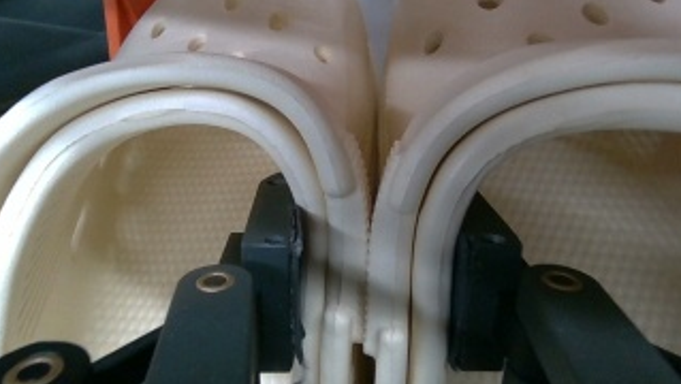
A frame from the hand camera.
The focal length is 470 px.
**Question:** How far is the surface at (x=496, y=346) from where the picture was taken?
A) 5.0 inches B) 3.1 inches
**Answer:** B) 3.1 inches

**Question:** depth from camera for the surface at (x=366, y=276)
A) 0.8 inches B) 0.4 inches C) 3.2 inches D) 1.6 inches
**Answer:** C) 3.2 inches

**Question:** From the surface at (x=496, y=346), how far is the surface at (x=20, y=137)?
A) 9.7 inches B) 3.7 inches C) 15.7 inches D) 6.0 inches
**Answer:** B) 3.7 inches

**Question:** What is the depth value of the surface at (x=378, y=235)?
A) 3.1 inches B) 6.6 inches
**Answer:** A) 3.1 inches

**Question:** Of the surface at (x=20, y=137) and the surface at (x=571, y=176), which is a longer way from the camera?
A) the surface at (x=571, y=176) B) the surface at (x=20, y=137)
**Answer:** A) the surface at (x=571, y=176)

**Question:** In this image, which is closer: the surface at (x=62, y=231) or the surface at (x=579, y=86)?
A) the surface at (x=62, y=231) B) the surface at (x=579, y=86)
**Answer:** B) the surface at (x=579, y=86)

